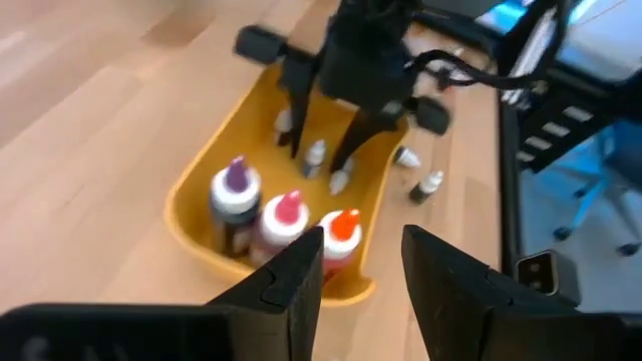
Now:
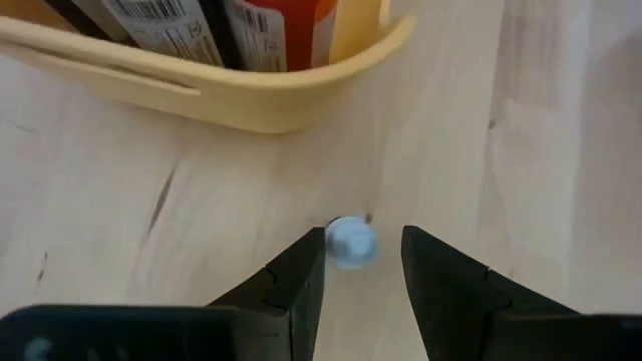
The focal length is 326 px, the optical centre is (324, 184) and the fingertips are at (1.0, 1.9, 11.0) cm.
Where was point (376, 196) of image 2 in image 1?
[347, 352]
